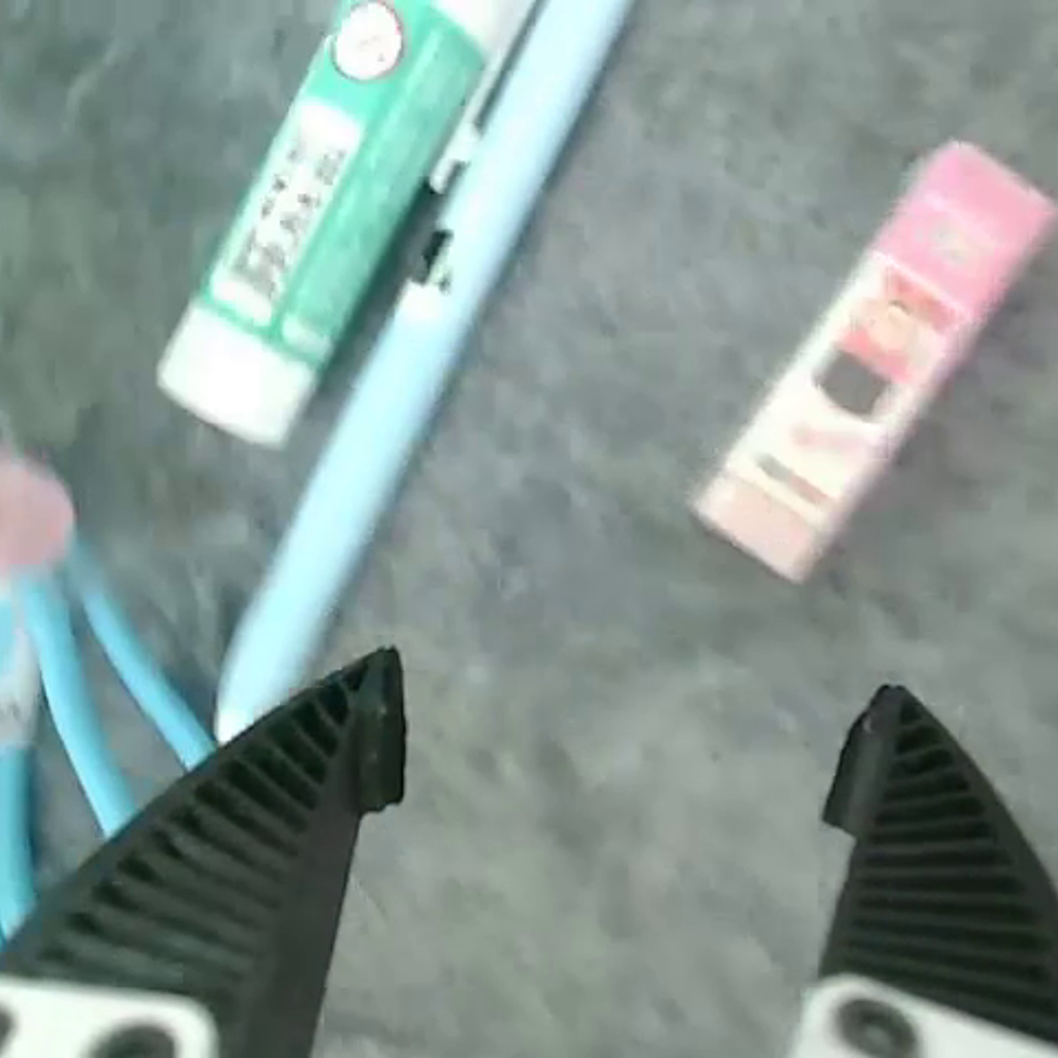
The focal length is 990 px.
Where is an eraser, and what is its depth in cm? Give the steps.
Pixel: (871, 362)
Endpoints: (738, 547), (1007, 168)
Size in pixels = √((1007 - 738)² + (547 - 168)²) = 465 px
Physical size ≈ 6.3 cm
Depth = focal length · physical size / size in pixels = 990 · 6.3 / 465 = 13.4 cm
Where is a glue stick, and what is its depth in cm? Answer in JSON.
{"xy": [340, 210], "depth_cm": 14.0}
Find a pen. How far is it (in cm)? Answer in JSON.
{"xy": [424, 329], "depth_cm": 14.6}
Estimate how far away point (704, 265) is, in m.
0.149
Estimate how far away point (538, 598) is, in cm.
15.5
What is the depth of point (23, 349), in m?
0.155
